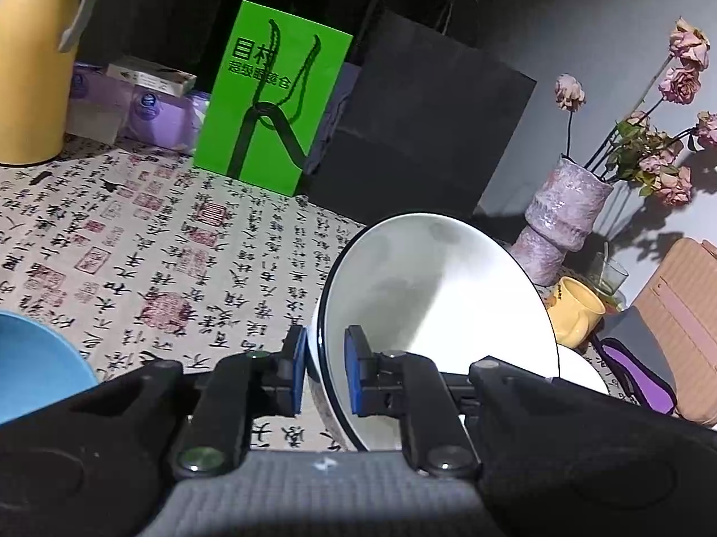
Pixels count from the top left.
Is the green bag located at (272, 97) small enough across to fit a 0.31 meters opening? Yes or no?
Yes
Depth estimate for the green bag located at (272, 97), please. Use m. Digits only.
0.638
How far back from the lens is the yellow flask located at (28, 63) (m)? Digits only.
0.410
